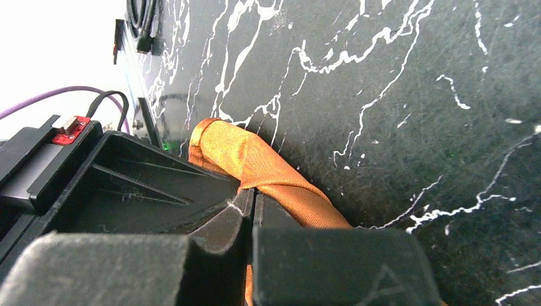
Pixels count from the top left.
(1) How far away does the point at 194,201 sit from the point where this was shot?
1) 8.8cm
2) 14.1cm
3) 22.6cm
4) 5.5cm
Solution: 2
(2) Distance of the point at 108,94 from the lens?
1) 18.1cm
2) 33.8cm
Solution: 2
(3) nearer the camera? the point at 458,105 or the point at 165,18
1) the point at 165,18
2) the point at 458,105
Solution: 2
